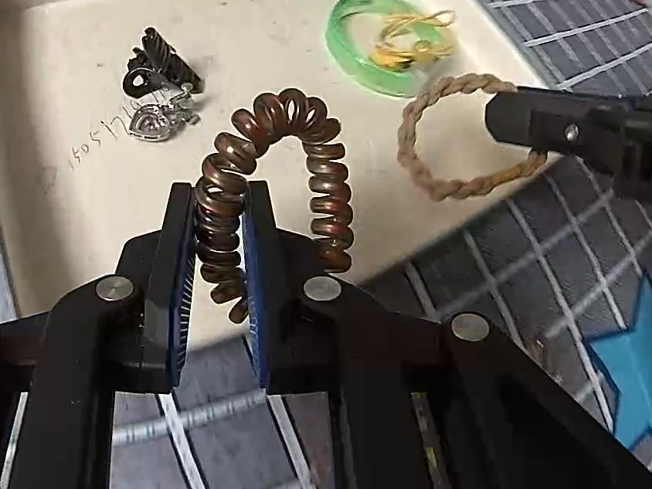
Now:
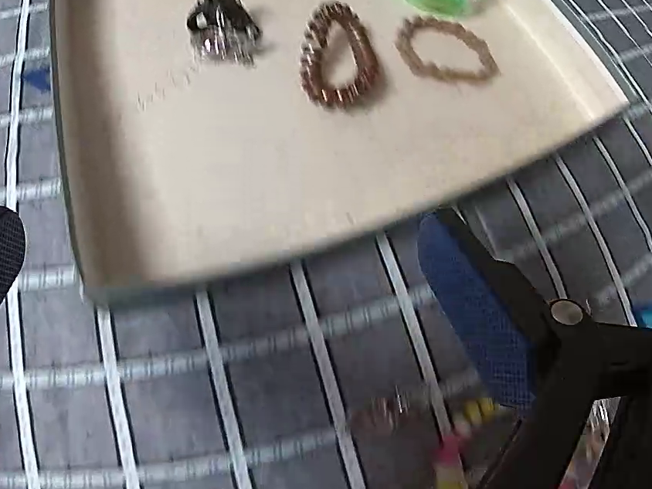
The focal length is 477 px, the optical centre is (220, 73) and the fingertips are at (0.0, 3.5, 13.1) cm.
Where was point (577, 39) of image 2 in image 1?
[523, 67]
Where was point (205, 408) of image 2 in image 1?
[170, 470]
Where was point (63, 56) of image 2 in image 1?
out of view
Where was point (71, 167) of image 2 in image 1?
[7, 231]
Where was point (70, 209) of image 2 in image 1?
[11, 278]
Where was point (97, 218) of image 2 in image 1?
[39, 288]
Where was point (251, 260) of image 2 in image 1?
[204, 332]
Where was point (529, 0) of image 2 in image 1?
[476, 30]
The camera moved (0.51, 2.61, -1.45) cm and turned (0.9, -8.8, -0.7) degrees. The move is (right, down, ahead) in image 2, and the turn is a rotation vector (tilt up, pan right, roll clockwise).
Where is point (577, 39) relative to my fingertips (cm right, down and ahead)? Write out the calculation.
In image 1: (523, 67)
Lens distortion: too large to triangulate
Depth ≈ 23.0 cm
Right of the camera ≈ 21.6 cm
Down from the camera ≈ -2.0 cm
Offset = (right, down, depth) - fingertips = (21.6, -2.0, 23.0) - (0.0, 3.5, 13.1) = (21.6, -5.5, 9.9) cm
Is that point where the fingertips would close? no
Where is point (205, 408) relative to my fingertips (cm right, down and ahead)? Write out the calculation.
In image 1: (170, 470)
Lens distortion: too large to triangulate
Depth ≈ 14.2 cm
Right of the camera ≈ -0.5 cm
Down from the camera ≈ 12.1 cm
Offset = (right, down, depth) - fingertips = (-0.5, 12.1, 14.2) - (0.0, 3.5, 13.1) = (-0.5, 8.6, 1.1) cm
Is that point where the fingertips would close? no
